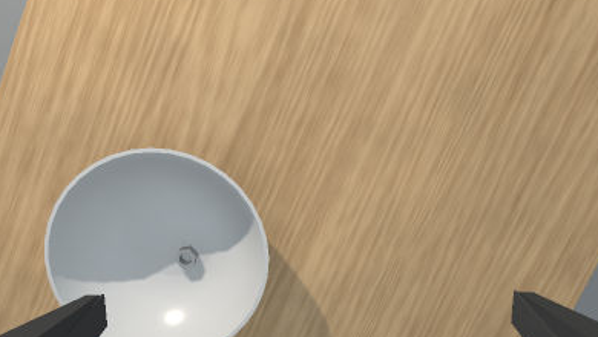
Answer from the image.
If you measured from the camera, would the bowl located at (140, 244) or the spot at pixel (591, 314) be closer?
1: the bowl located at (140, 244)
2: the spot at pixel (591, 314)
1
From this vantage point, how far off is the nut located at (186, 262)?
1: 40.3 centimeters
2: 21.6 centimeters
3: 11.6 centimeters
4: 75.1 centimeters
1
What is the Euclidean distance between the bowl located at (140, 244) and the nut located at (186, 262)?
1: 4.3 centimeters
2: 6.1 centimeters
1
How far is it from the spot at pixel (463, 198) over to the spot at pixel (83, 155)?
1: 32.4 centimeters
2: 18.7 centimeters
1
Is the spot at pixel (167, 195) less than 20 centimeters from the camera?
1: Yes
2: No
2
